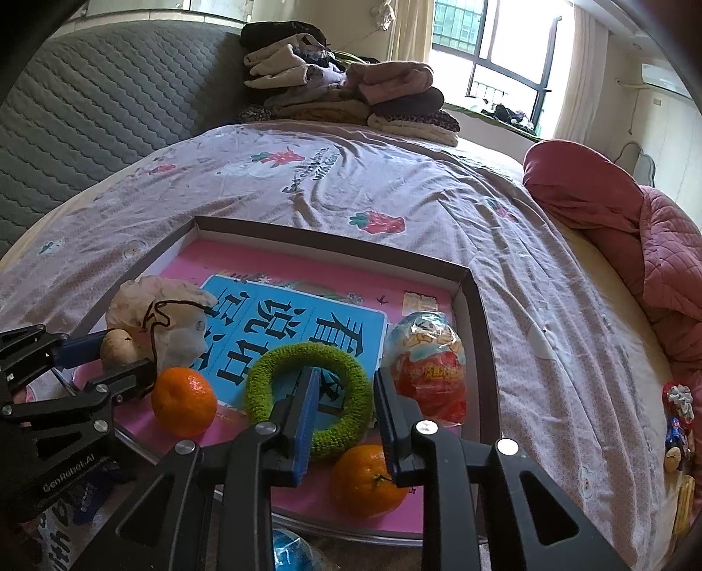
Find the depth of the wrapped toy egg located at (428, 360). Give it in m.
0.135
What's the range from the camera to the surface at (190, 335) in m?
0.157
Report the depth value at the surface at (169, 322). Give it in m.
0.145
Tell me how far into the scene the surface at (374, 281) sits, measured from the camera. Give it in m.
0.248
Who's farther from the camera here, the surface at (300, 92) or the surface at (445, 345)?
surface at (300, 92)
Does the surface at (290, 387) appear closer to the camera than the surface at (428, 308) in this picture? Return a boolean.
true
